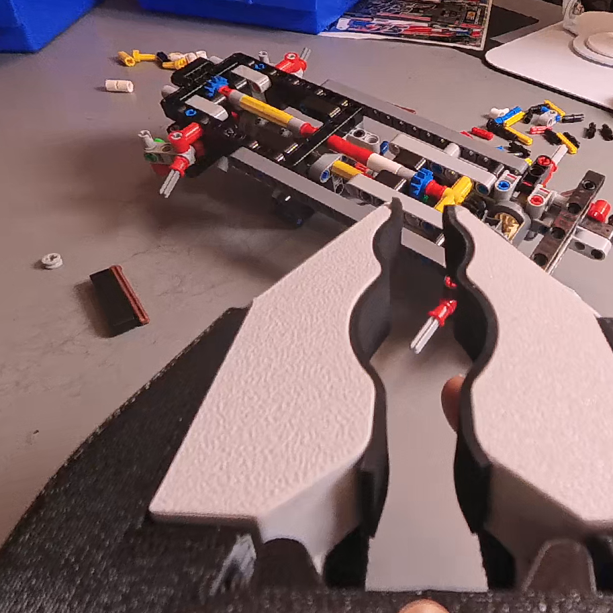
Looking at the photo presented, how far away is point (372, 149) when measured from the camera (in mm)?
259

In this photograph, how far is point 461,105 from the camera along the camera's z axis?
1.236 ft

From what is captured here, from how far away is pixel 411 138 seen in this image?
244mm

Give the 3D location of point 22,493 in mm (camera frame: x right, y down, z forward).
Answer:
(-86, 58, 204)

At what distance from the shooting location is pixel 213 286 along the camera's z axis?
0.263 meters

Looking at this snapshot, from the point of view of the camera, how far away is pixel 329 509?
7.2 cm

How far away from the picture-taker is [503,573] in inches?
6.31

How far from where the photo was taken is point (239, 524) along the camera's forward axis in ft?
0.226

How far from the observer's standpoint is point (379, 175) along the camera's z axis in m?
0.236

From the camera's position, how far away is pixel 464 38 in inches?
18.48
